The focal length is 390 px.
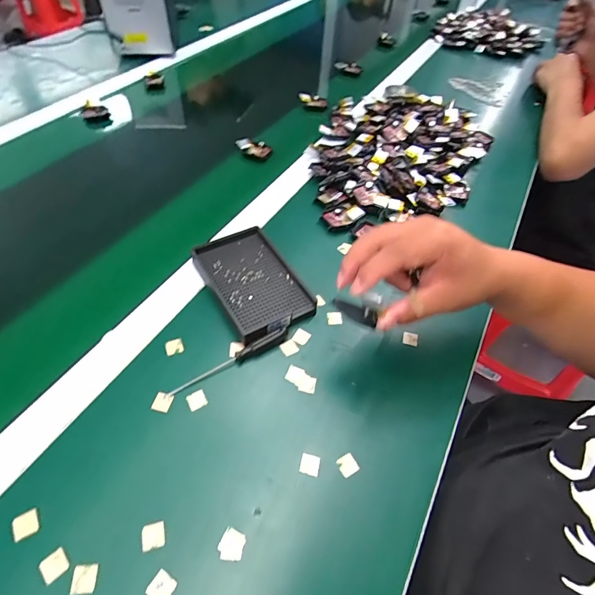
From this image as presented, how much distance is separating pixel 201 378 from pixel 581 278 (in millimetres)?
368

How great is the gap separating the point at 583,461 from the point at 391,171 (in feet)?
1.415

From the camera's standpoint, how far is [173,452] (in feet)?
1.072

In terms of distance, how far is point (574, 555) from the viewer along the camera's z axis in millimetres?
230

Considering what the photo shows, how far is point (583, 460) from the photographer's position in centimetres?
25.2

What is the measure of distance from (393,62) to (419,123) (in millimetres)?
540

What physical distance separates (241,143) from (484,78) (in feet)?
2.024

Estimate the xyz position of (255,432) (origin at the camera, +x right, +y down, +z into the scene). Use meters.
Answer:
(-0.038, 0.120, 0.344)

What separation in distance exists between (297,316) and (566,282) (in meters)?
0.252

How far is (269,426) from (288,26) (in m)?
1.350

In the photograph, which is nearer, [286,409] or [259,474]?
[259,474]

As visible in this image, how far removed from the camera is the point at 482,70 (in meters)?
0.906

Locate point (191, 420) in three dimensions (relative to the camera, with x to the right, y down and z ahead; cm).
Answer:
(-9.4, 11.0, 34.5)

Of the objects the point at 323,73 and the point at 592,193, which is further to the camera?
the point at 323,73

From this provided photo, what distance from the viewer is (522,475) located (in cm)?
28.5

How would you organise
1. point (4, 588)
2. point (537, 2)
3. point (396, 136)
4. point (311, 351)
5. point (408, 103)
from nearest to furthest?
point (4, 588), point (311, 351), point (396, 136), point (408, 103), point (537, 2)

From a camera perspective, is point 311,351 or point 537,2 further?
point 537,2

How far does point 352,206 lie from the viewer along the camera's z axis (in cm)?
52.9

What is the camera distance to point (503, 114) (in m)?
0.771

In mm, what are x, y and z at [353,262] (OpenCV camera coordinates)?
(47, -29, 322)

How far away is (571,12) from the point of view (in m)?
0.820

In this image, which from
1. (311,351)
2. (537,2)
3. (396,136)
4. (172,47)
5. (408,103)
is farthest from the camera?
(537,2)

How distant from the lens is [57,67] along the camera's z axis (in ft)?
2.673
